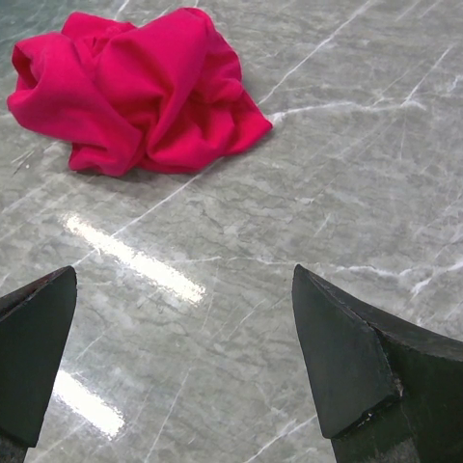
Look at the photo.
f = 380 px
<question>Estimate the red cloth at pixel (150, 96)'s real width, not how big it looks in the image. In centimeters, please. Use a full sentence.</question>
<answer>The width of the red cloth at pixel (150, 96) is 12.7 cm.</answer>
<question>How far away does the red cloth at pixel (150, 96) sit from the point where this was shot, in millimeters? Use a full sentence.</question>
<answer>The red cloth at pixel (150, 96) appears at a camera distance of 349 mm.</answer>
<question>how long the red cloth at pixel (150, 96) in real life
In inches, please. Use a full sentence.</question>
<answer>The maximum extent of the red cloth at pixel (150, 96) is roughly 8.9 in.</answer>
